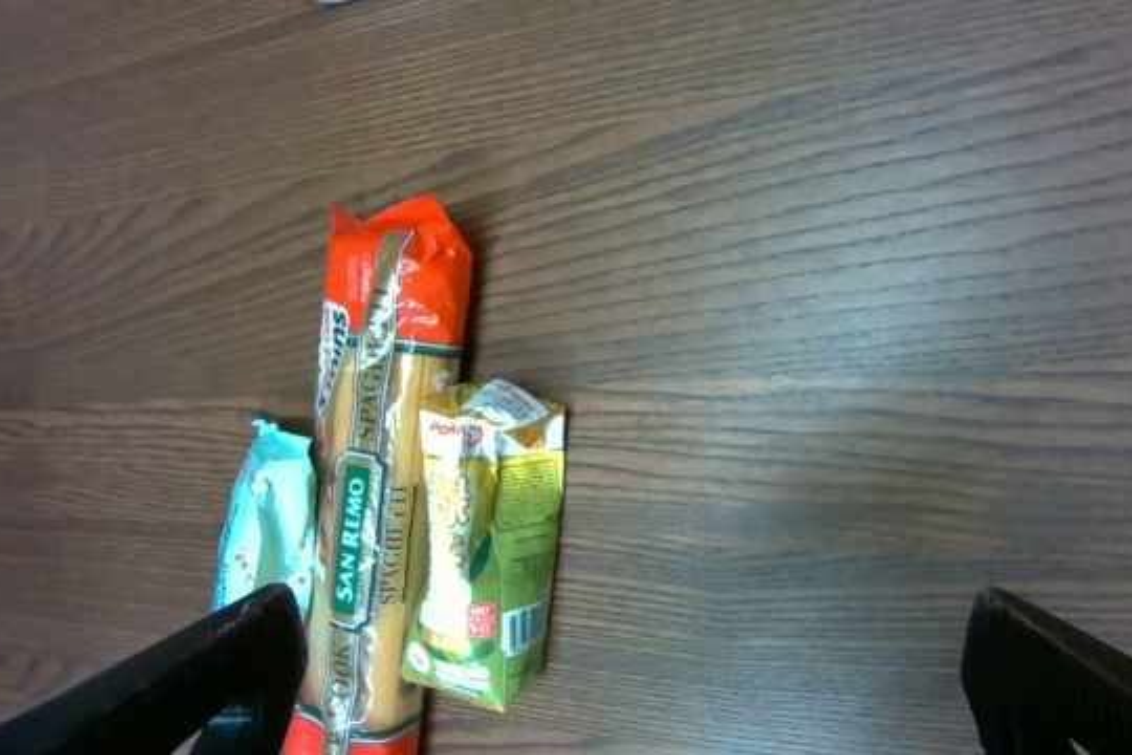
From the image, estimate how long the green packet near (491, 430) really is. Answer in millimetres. 137
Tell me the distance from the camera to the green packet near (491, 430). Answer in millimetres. 284
